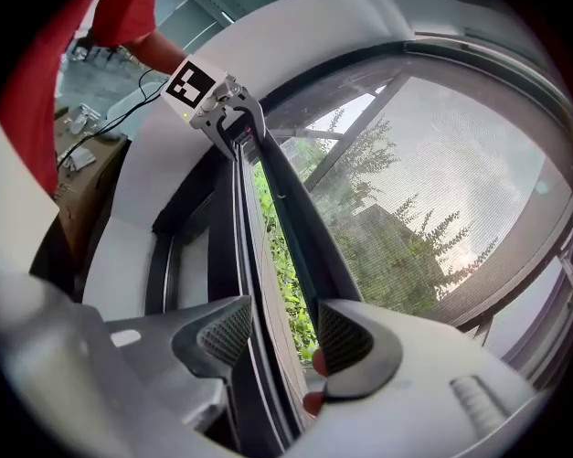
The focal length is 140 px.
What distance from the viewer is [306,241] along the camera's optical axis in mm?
132

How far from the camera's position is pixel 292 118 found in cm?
38.8

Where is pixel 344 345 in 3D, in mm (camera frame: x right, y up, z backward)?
(38, -75, -71)

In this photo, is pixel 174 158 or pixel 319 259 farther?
pixel 174 158

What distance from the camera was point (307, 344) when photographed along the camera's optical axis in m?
0.34

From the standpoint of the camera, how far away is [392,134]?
1.131 ft

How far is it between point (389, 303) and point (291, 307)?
0.29m

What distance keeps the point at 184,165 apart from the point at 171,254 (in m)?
0.49

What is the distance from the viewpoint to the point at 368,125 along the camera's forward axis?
412mm

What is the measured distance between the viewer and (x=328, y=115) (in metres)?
0.41

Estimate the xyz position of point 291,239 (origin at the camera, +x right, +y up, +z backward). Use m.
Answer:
(0.005, -0.010, -0.139)

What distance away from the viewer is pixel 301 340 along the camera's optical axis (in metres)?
0.34

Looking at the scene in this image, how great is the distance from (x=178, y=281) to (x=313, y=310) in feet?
2.47

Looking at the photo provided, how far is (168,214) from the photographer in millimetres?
544

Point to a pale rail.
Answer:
(266,270)

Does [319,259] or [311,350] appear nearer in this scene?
[319,259]

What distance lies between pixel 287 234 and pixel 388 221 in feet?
1.20

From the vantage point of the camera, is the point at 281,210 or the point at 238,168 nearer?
the point at 281,210
